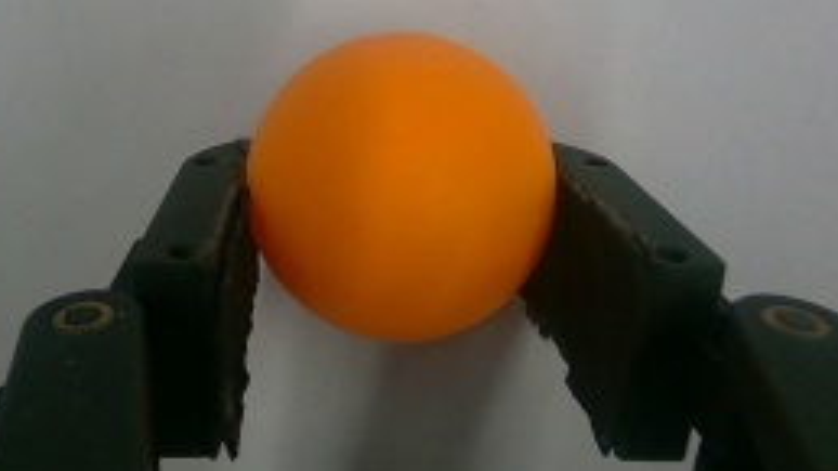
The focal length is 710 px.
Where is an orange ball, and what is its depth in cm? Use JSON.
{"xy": [401, 170], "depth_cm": 7.2}
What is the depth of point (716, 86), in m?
0.111
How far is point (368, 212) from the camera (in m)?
0.072
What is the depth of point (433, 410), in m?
0.122
